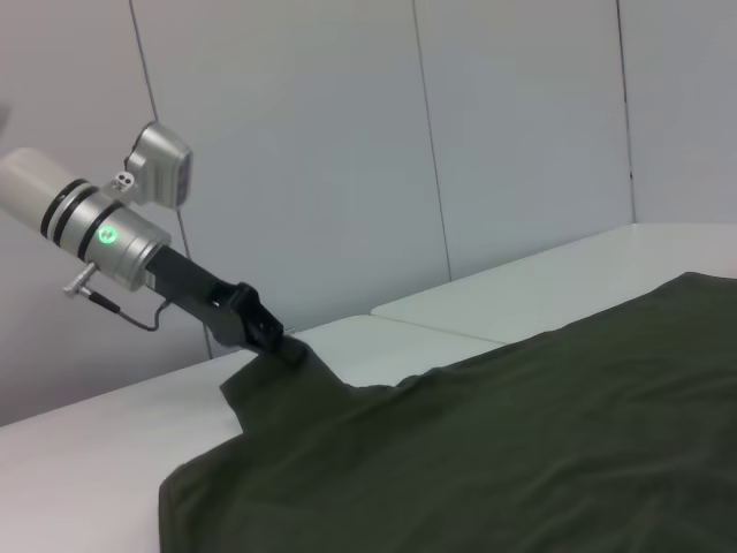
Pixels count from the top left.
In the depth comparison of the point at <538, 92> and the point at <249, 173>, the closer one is the point at <249, 173>.
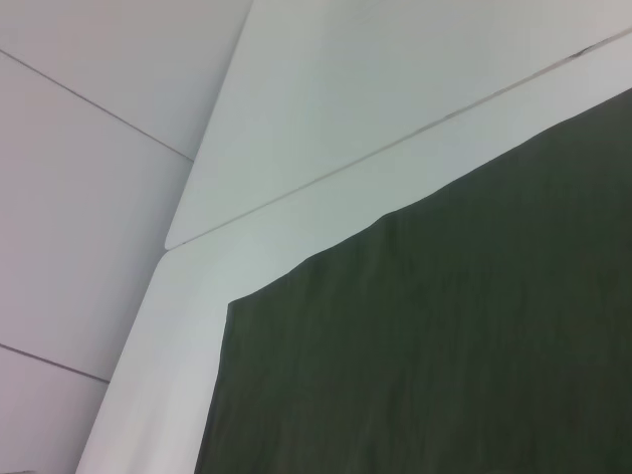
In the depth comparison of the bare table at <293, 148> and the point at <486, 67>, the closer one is the point at <486, 67>.
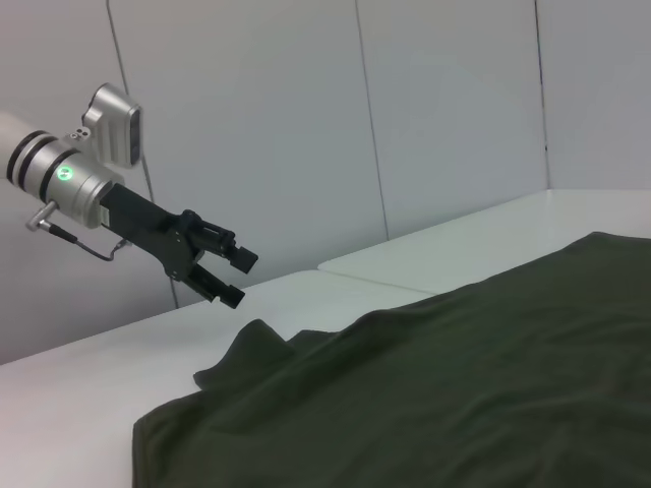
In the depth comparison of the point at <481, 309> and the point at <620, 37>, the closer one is the point at <481, 309>.
